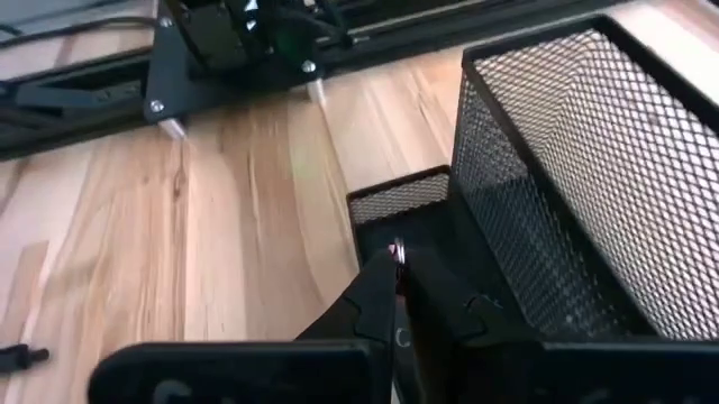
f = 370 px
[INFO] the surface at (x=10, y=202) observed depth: 242 millimeters.
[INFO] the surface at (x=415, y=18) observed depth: 280 millimeters.
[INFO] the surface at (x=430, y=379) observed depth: 73 millimeters.
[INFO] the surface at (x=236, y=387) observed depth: 35 millimeters.
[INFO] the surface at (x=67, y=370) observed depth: 178 millimeters.
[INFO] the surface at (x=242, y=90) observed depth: 246 millimeters.
